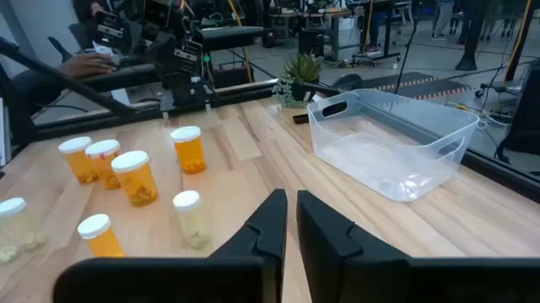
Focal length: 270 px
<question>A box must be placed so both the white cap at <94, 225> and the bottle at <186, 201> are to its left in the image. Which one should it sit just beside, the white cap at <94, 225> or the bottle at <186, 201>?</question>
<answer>the bottle</answer>
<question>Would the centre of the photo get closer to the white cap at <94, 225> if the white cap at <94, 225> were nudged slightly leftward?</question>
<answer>no</answer>
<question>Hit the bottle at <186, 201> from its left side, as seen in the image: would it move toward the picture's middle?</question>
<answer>yes</answer>
